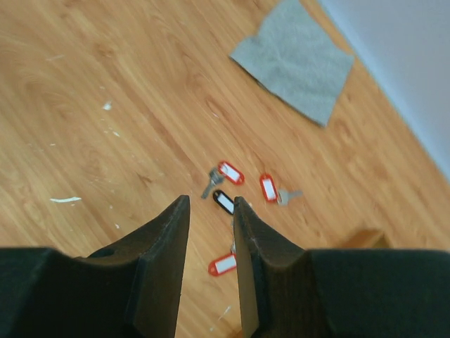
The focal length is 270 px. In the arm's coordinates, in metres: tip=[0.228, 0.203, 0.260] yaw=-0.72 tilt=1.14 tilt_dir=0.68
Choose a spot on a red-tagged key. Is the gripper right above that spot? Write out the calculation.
Red-tagged key: pixel (227, 169)
Where the gripper would land: (154, 222)
Gap right in the image ~ 0.104 m
Gap up in the image ~ 0.082 m
Image right, in the arm's axes = (cos(yaw), sin(yaw)) = (cos(-0.72), sin(-0.72)) = (0.752, -0.659)
Image up, in the arm's axes = (-sin(yaw), cos(yaw)) = (0.659, 0.752)
Move = gap right * image right + gap up * image up = 0.104 * (0.752, -0.659) + 0.082 * (0.659, 0.752) = (0.132, -0.007) m
Target = tip + move = (0.228, 0.203) + (0.132, -0.007) = (0.360, 0.196) m
Length of the move = sqrt(0.132**2 + (-0.007)**2) = 0.132 m
Lined up (within 0.02 m)? 0.132 >= 0.02, so no
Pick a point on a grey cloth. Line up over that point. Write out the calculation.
Grey cloth: pixel (292, 58)
Where the gripper would land: (154, 222)
Gap right in the image ~ 0.218 m
Gap up in the image ~ 0.290 m
Image right, in the arm's axes = (cos(yaw), sin(yaw)) = (cos(-0.72), sin(-0.72)) = (0.752, -0.659)
Image up, in the arm's axes = (-sin(yaw), cos(yaw)) = (0.659, 0.752)
Move = gap right * image right + gap up * image up = 0.218 * (0.752, -0.659) + 0.290 * (0.659, 0.752) = (0.355, 0.074) m
Target = tip + move = (0.228, 0.203) + (0.355, 0.074) = (0.583, 0.277) m
Length of the move = sqrt(0.355**2 + 0.074**2) = 0.363 m
Lined up before moving (within 0.02 m)? 0.363 >= 0.02, so no
